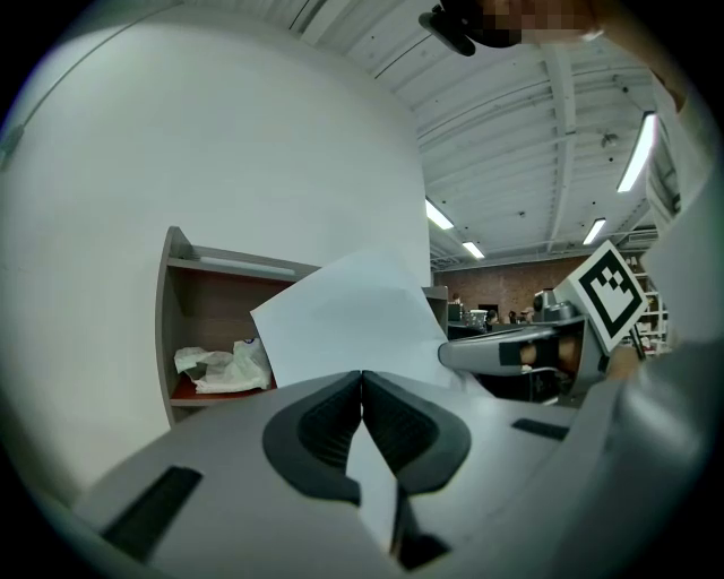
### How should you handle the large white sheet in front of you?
Hold it gently by an edge and move slowly so it doesn't crease or tear.

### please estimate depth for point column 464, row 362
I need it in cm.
12.4 cm

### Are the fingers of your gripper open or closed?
Closed, with the tips together

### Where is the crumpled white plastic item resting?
On the shelf by the wall

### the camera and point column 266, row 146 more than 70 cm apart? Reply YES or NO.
NO

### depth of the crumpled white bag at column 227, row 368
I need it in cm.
21.7 cm

